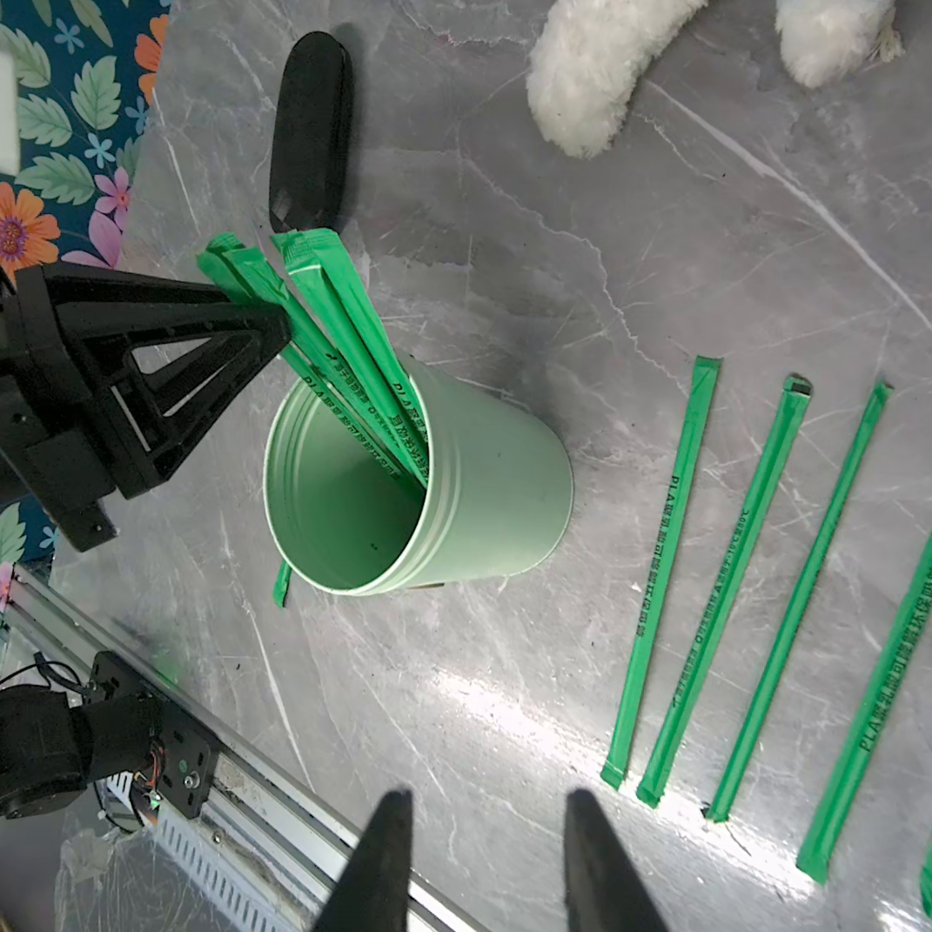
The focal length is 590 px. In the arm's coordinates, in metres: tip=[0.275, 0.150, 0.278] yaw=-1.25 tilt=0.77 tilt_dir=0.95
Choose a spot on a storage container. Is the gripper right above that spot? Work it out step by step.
Storage container: pixel (500, 497)
Where the gripper would land: (711, 652)
Error right in the picture ≈ -0.081 m
Error up in the picture ≈ 0.073 m
Picture right, in the arm's axes = (cos(yaw), sin(yaw)) = (cos(-1.25), sin(-1.25)) = (0.315, -0.949)
Picture up, in the arm's axes = (-sin(yaw), cos(yaw)) = (0.949, 0.315)
Move = error right · picture right + error up · picture up = -0.081 · (0.315, -0.949) + 0.073 · (0.949, 0.315) = (0.044, 0.100) m
Goal = tip + move = (0.275, 0.150) + (0.044, 0.100) = (0.319, 0.250) m
Distance to move = √(0.044² + 0.100²) = 0.109 m
Lined up (within 0.02 m)? 0.109 ≥ 0.02, so no
